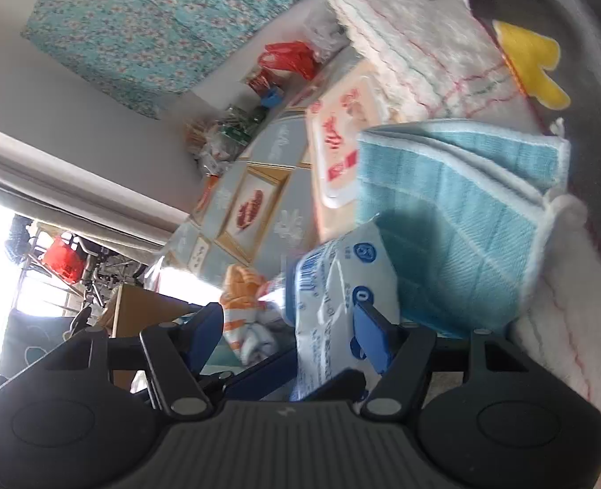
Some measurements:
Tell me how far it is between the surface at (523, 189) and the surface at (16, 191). 186.0 cm.
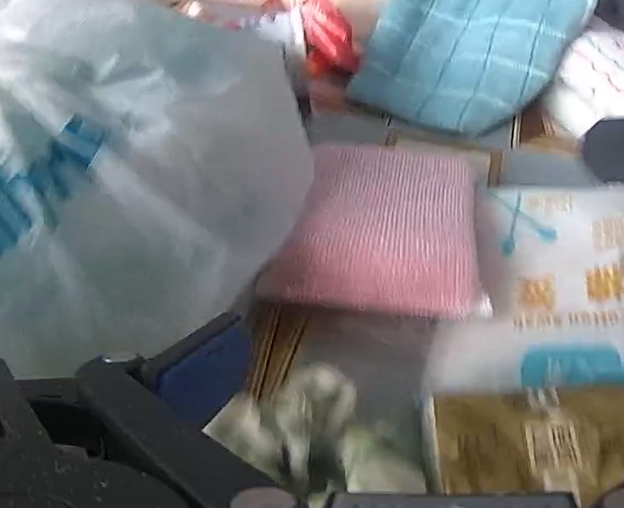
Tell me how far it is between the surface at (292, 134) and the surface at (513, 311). 11.2 cm.
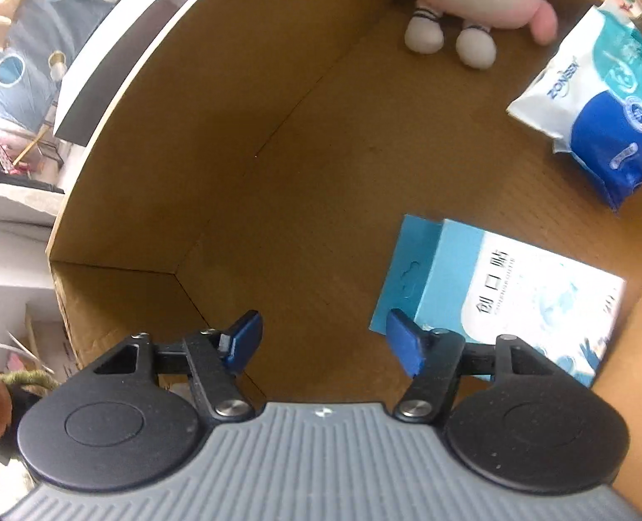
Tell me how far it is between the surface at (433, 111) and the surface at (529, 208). 8.4 cm.
